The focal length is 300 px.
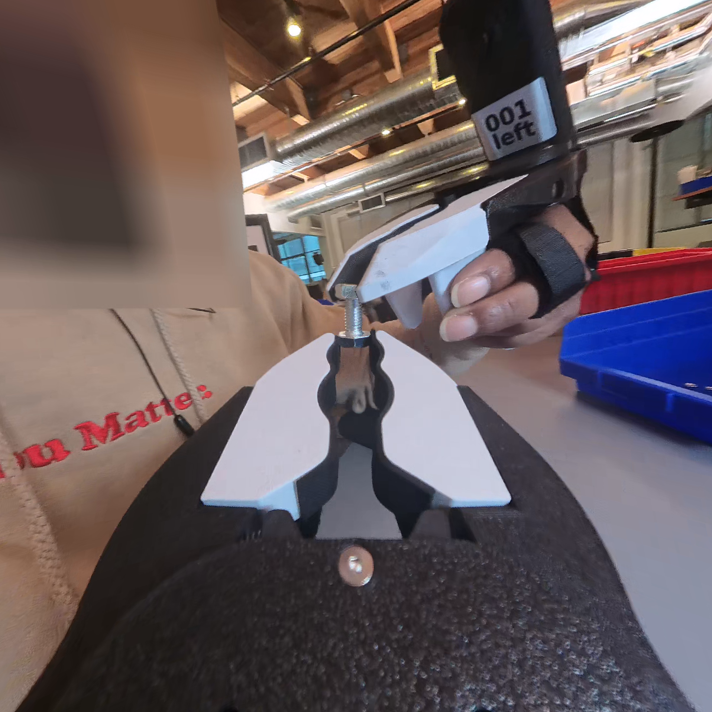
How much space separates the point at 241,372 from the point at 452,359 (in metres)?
0.198

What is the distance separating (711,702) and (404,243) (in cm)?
23.8

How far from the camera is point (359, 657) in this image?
40mm

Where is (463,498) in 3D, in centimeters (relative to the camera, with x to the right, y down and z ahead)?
(2.3, 3.0, 6.4)

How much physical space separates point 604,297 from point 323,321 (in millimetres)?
701

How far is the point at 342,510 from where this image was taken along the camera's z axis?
0.282m

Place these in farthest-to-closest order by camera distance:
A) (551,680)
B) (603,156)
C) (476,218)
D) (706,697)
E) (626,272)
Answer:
(603,156)
(626,272)
(706,697)
(476,218)
(551,680)

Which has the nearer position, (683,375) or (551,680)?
(551,680)

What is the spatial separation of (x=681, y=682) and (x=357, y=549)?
210mm

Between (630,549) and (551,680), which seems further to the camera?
(630,549)

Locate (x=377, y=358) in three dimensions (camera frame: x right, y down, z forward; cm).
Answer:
(0.8, 0.1, 11.2)

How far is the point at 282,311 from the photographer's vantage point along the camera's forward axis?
34.4 centimetres

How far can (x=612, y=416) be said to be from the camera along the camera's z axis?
1.144ft

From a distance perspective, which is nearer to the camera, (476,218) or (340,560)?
(340,560)

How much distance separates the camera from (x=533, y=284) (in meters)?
0.123

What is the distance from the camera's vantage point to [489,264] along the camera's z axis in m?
0.123

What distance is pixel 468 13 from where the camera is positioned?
5.56 inches

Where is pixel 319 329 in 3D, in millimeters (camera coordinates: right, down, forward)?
(-47, -35, 386)

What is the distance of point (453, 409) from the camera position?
0.086 m

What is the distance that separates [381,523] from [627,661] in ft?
0.784

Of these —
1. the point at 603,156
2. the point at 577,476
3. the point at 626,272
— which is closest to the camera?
the point at 577,476

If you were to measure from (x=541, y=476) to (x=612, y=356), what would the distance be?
481 millimetres

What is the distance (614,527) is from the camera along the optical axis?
0.713 ft
